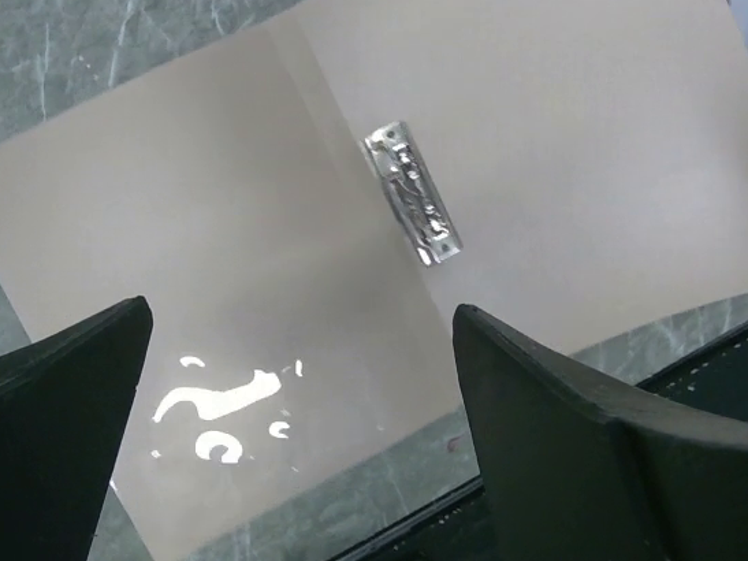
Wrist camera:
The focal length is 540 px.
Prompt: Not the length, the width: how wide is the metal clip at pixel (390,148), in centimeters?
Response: ~3.5 centimeters.

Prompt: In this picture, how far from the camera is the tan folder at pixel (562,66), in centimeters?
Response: ~39.5 centimeters.

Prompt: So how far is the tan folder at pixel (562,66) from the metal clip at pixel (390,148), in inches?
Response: ~5.8 inches.

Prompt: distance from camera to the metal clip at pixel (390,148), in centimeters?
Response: ~38.1 centimeters.

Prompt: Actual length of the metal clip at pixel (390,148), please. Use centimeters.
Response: ~10.5 centimeters.

